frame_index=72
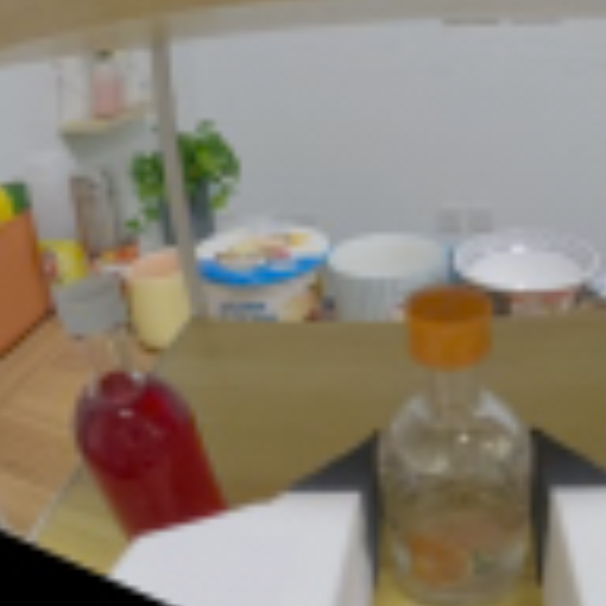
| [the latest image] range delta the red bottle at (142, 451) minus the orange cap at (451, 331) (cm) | 4.0 |
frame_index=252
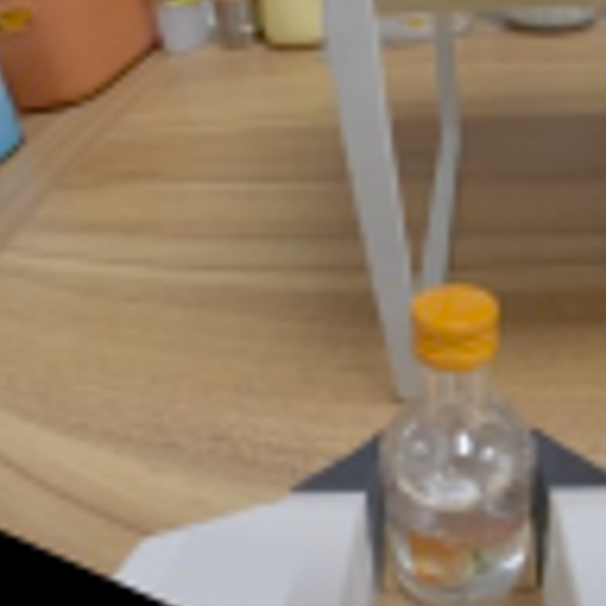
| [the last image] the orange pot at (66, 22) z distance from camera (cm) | 47.1 |
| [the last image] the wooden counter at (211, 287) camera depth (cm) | 28.7 |
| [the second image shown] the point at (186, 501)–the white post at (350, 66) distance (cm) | 16.9 |
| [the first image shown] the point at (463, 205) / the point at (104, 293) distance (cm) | 191.9 |
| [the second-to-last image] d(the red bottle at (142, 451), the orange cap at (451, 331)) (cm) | 9.1 |
